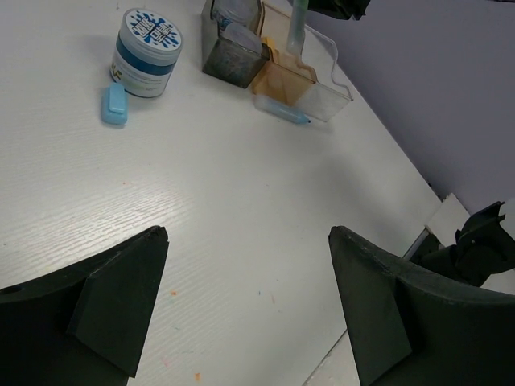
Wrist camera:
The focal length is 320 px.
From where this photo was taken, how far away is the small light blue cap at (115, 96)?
0.323 m

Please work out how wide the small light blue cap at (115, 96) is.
0.024 m

